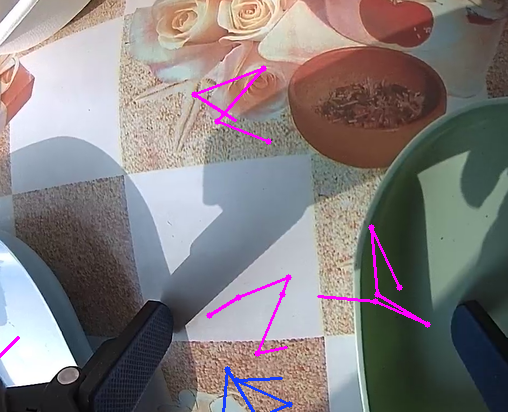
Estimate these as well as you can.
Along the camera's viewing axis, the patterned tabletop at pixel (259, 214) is 4.2 in out.
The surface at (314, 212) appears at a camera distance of 4.1 in.
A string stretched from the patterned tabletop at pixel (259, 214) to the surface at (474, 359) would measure 3.4 in.
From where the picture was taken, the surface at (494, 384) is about 2.5 in away.
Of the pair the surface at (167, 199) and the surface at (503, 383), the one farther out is the surface at (167, 199).
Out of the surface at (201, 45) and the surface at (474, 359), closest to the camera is the surface at (474, 359).
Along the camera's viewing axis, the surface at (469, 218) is 3.7 in out.
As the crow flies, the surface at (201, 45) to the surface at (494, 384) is 5.4 in.
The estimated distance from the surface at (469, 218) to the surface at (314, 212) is 2.1 in.
